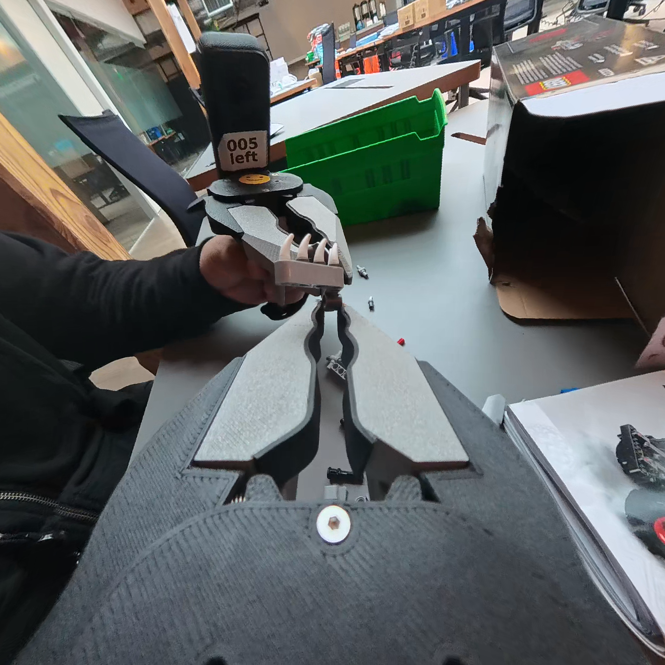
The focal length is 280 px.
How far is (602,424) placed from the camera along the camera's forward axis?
15.0 centimetres

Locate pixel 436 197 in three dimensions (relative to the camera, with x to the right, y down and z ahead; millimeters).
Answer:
(143, -185, 384)

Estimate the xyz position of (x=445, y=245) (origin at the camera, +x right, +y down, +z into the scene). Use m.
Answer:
(0.135, -0.104, 0.335)

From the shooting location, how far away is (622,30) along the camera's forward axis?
216 mm

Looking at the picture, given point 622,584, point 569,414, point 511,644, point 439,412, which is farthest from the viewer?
point 569,414

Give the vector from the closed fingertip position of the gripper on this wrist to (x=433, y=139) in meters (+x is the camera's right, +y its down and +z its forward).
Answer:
(0.118, -0.212, 0.174)

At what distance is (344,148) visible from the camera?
1.730 ft

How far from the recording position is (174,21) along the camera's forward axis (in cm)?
348.8

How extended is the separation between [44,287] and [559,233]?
0.544 meters

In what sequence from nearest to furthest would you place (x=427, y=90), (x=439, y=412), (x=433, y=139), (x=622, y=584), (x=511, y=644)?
(x=511, y=644) < (x=439, y=412) < (x=622, y=584) < (x=433, y=139) < (x=427, y=90)

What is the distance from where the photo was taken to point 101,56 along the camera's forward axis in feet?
13.838

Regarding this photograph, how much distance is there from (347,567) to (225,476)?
32 mm

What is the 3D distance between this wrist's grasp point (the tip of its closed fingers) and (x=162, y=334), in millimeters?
275

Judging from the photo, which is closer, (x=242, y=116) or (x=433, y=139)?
(x=242, y=116)

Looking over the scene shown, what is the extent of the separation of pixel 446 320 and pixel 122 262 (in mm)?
374

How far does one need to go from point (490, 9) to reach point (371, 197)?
11.416ft

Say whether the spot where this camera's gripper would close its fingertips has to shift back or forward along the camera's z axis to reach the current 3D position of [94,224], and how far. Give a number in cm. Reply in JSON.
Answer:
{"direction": "forward", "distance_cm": 68.9}

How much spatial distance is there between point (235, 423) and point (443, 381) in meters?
0.062

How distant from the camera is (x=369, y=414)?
0.075 metres

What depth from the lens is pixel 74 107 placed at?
3207 mm

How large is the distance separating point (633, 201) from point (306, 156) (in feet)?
1.655

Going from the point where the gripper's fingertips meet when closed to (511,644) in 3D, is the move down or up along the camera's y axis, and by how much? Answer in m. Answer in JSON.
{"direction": "down", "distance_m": 0.056}

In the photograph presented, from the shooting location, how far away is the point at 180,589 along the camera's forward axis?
4.2 cm

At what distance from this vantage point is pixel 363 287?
1.073 feet

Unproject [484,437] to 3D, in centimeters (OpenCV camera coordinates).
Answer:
(3.8, 2.6, 7.0)

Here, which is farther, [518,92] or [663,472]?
[518,92]

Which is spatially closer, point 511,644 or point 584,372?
point 511,644
